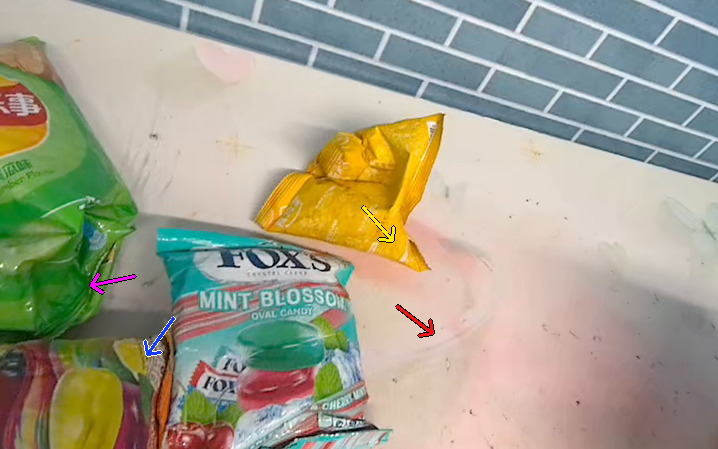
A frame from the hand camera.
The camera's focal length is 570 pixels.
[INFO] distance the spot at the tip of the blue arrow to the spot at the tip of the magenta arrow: 2.5 inches.
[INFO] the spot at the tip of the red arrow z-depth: 17.3 inches.
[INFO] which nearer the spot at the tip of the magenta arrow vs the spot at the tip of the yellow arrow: The spot at the tip of the magenta arrow.
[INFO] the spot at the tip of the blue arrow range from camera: 12.0 inches.
